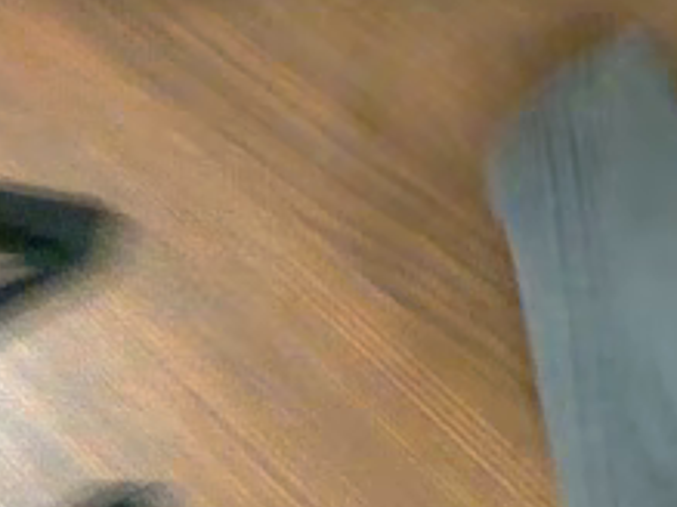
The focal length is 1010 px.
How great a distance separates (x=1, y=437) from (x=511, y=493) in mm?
157

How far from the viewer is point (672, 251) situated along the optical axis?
29.8 cm

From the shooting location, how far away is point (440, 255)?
315 mm

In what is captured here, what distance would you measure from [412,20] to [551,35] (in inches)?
1.89

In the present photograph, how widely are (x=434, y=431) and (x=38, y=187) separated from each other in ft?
0.51

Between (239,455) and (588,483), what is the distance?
0.341 feet

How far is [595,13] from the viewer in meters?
0.32

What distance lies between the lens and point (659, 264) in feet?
0.98

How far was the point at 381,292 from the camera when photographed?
31.7cm

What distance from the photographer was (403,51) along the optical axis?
0.34m

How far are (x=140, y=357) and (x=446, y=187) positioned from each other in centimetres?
10.9

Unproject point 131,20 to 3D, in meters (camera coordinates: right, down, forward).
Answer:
(-0.071, -0.083, 0.364)

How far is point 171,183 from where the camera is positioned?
0.34 m

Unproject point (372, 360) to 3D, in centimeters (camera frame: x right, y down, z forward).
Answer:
(1.2, 3.2, 31.2)

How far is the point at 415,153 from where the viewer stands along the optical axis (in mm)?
326

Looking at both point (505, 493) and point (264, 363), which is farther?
point (264, 363)

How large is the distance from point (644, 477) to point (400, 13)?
0.17 metres

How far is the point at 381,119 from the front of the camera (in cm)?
33.2

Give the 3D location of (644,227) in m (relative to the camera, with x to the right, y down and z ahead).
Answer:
(0.095, -0.008, 0.302)
